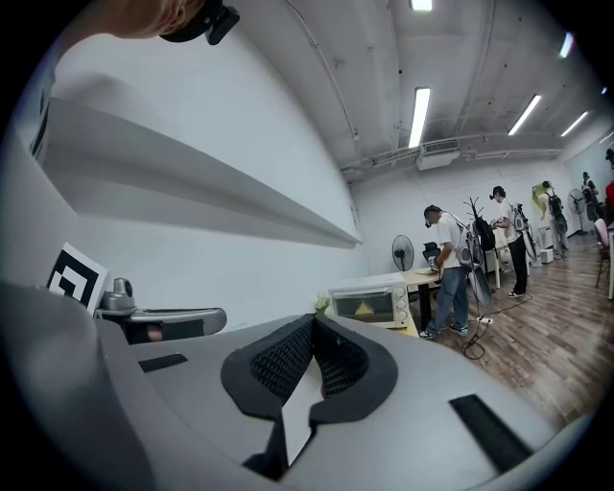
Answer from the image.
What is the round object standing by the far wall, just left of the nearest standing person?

An electric fan

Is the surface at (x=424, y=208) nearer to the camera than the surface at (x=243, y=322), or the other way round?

That would be the surface at (x=243, y=322).

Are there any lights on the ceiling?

Yes, there are several long lights on the ceiling.

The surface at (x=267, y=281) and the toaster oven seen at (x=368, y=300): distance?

~0.5 m

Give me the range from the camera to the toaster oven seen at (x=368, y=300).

I'd estimate 0.7 m.

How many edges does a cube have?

A cube has twelve edges.

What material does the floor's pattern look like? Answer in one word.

Wood

